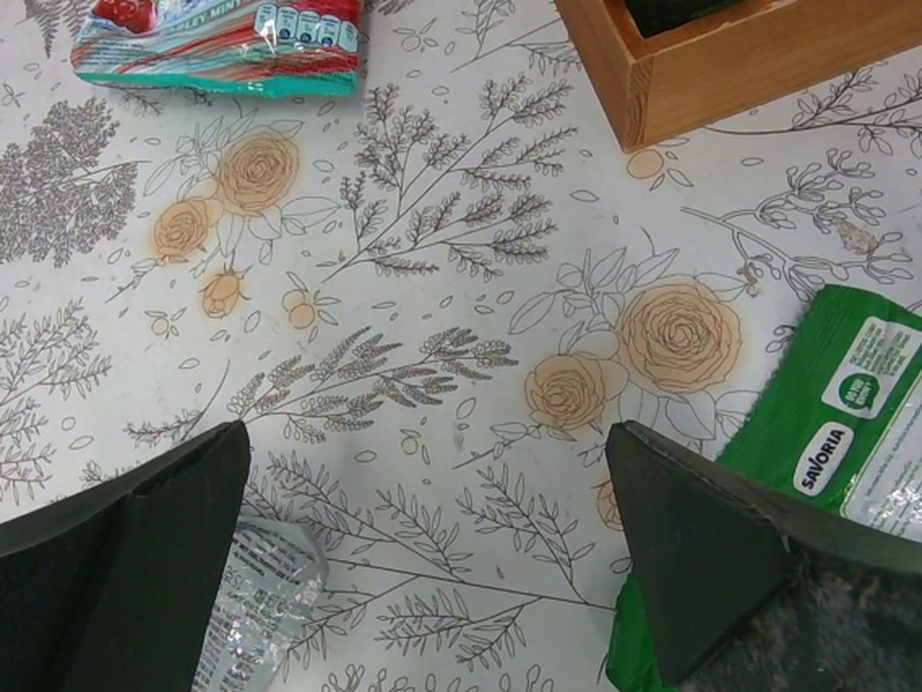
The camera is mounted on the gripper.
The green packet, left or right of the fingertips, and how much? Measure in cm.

right by 11.6

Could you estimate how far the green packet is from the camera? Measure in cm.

17.6

